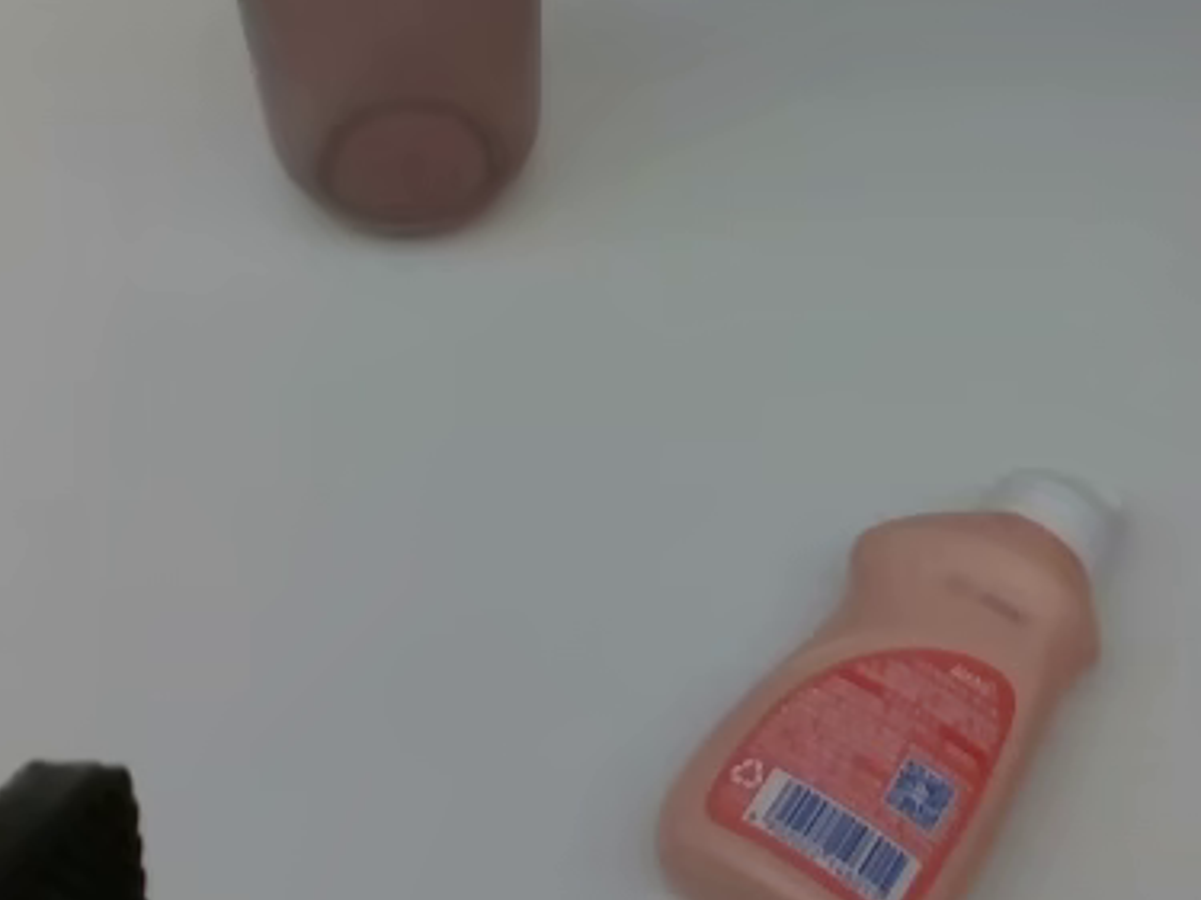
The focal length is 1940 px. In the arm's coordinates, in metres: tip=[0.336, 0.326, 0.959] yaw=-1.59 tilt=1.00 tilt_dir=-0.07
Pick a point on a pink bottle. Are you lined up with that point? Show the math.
Pink bottle: at (895, 773)
Spot straight below the gripper: below the picture
Error right in the picture ~ 0.054 m
Error up in the picture ~ 0.092 m
Picture right, in the arm's axes = (cos(yaw), sin(yaw)) = (cos(-1.59), sin(-1.59)) = (-0.019, -1.000)
Picture up, in the arm's axes = (-sin(yaw), cos(yaw)) = (1.000, -0.019)
Move = error right * picture right + error up * picture up = 0.054 * (-0.019, -1.000) + 0.092 * (1.000, -0.019) = (0.091, -0.056) m
Goal = tip + move = (0.336, 0.326) + (0.091, -0.056) = (0.427, 0.270) m
Length of the move = sqrt(0.091**2 + (-0.056)**2) = 0.107 m
Lined up (within 0.02 m)? 0.107 >= 0.02, so no
